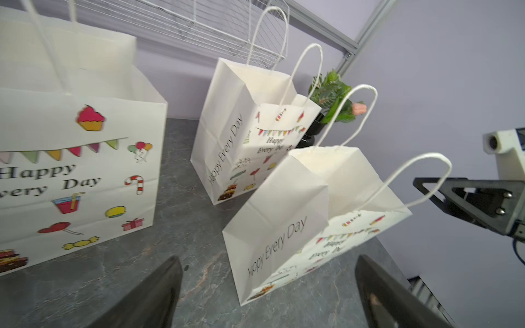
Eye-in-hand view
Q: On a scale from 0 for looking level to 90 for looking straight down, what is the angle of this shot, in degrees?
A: 39°.
